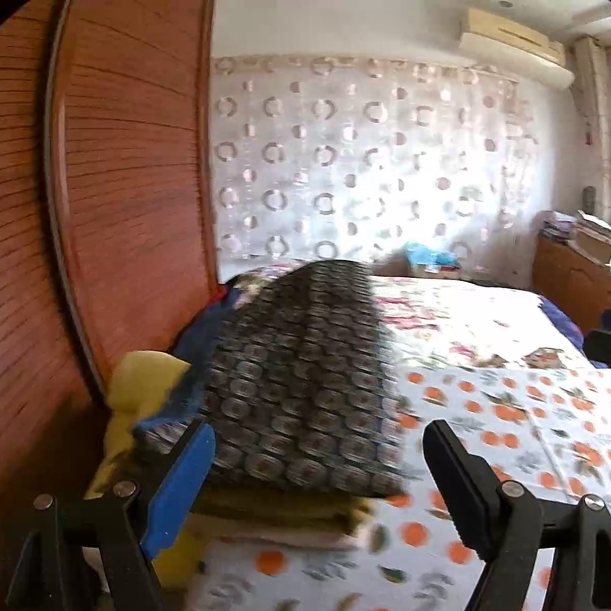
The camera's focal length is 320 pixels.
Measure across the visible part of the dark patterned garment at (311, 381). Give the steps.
Actual size ≈ 13.7 cm
Edge pixels: (205, 391), (391, 375)
Size in the image = √((391 - 205)² + (391 - 375)²) = 187 px
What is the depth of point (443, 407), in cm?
30.6
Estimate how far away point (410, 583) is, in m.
0.155
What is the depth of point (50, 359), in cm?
41.8
